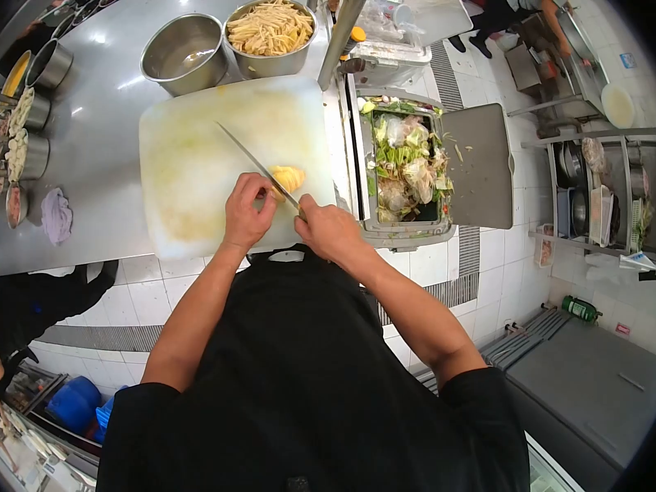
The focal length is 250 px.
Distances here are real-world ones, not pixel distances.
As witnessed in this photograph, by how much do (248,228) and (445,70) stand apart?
1.96m

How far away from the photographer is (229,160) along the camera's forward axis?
1.388 ft

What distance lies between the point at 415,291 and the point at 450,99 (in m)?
1.77

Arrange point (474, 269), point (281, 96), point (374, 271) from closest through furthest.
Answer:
point (374, 271), point (281, 96), point (474, 269)

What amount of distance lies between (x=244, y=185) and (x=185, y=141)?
181 millimetres

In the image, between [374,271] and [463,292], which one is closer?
[374,271]

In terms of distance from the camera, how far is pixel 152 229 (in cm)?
42.7

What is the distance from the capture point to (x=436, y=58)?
1.41m

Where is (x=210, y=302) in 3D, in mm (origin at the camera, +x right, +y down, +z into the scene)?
(-180, 88, 351)

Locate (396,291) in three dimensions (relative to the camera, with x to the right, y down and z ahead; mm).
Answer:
(98, 64, 344)

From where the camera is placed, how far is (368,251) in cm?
37.4

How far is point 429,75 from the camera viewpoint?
53.81 inches

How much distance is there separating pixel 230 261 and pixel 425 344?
1.085 feet

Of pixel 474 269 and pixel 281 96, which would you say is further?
pixel 474 269

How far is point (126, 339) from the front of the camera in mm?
1320

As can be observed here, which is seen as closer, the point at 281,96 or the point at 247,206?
the point at 247,206

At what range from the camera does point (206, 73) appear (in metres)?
0.36

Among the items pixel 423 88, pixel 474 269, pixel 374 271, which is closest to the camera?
pixel 374 271

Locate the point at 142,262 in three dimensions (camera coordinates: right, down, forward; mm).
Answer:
(-1126, 104, 1231)

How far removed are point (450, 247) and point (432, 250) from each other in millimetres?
153

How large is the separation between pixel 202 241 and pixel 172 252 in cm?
7.6

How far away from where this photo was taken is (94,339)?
48.53 inches

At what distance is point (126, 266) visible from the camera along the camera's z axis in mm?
1204
